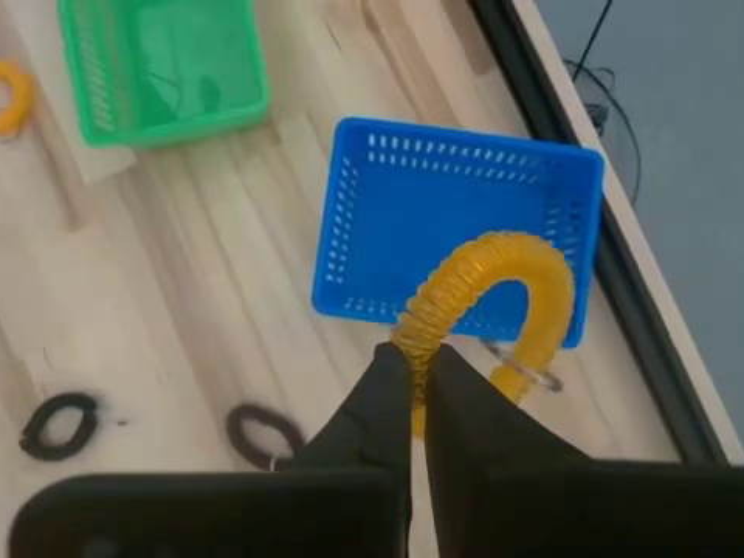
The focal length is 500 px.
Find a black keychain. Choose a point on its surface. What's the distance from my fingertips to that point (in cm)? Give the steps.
Where the fingertips would meet: pixel (409, 367), depth ≈ 10.9 cm
Black keychain: pixel (75, 400), depth ≈ 33.9 cm
Ahead = object depth - fingertip depth = 33.9 - 10.9 = 23.0 cm
Right of the fingertips ≈ -20.5 cm
Down from the fingertips ≈ 6.3 cm
Distance = √(ahead² + right² + down²) = √(23.0² + (-20.5)² + 6.3²) = 31.4 cm
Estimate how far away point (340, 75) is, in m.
0.345
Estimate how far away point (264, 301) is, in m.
0.342
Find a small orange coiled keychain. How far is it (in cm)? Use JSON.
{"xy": [2, 123], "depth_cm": 34.9}
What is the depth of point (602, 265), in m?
0.324
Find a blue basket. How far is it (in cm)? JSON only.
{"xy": [433, 185], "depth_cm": 33.6}
